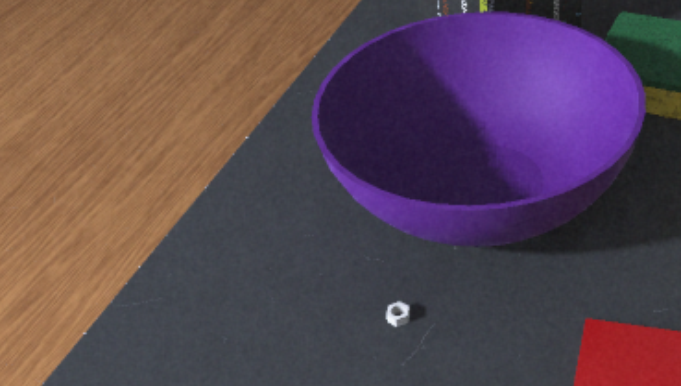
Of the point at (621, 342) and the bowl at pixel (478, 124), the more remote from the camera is the bowl at pixel (478, 124).
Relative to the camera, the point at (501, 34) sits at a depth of 19.3 inches.
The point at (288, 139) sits 20.7 inches from the camera.
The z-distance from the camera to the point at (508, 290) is 16.2 inches.
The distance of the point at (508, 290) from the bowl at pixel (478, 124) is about 4.7 inches.
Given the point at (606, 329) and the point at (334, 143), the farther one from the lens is the point at (334, 143).
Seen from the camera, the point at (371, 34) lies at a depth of 23.6 inches.
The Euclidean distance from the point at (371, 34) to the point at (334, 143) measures 6.7 inches.
